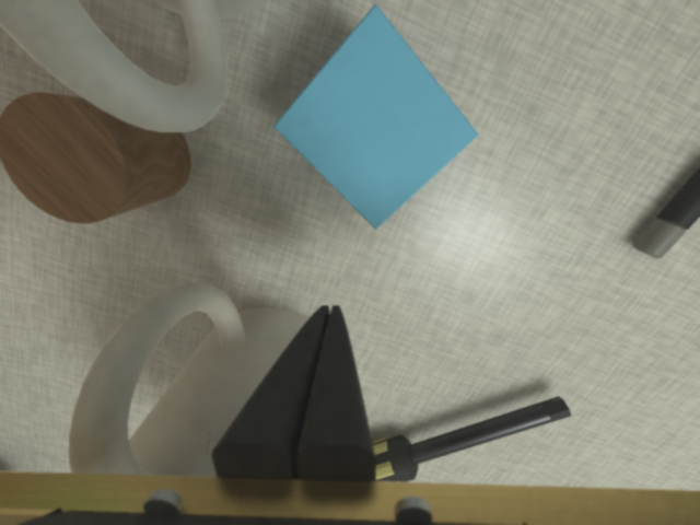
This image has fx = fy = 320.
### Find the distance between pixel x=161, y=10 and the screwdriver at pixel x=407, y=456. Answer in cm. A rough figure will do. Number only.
22

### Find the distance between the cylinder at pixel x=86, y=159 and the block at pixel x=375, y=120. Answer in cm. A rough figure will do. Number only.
8

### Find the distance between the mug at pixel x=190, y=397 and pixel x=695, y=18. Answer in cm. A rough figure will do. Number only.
21

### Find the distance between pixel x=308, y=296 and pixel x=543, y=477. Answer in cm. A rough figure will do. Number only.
18

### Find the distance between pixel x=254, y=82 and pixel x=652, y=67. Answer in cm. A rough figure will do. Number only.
14

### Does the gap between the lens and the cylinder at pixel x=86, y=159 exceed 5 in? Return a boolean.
false

